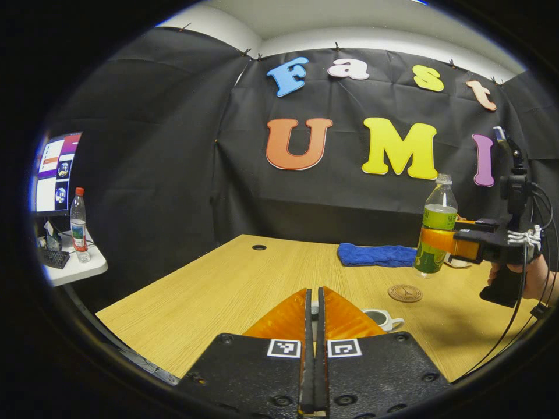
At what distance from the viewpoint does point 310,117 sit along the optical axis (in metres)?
0.798

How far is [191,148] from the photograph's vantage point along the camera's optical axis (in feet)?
2.487

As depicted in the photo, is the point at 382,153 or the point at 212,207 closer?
the point at 382,153

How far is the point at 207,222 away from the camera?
2.864 ft

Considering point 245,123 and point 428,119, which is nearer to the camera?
point 428,119

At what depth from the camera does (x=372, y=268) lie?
1.587 feet

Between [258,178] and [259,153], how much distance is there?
0.448 feet

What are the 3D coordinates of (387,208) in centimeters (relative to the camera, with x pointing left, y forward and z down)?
(-42.6, 65.0, -0.9)

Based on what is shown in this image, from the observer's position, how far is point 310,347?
0.065 meters

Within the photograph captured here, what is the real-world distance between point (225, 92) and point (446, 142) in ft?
3.879

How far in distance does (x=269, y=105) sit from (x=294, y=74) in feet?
0.933

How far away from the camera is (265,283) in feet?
1.354

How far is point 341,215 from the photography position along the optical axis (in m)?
0.721

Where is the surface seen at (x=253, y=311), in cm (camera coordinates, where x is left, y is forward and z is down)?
(5.8, 29.6, 21.2)

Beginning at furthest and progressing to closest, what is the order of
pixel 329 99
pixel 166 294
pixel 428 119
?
1. pixel 329 99
2. pixel 428 119
3. pixel 166 294

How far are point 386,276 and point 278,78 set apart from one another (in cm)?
120.8

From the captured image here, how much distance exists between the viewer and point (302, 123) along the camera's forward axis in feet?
2.659

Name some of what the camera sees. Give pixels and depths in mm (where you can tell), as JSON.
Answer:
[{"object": "round brown coaster", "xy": [404, 293], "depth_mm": 320}, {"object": "small side table", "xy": [77, 267]}, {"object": "red-capped bottle", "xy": [78, 223]}, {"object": "blue cloth", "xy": [376, 255], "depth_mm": 536}, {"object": "white teapot", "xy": [383, 319], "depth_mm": 186}, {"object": "monitor", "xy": [56, 171]}]
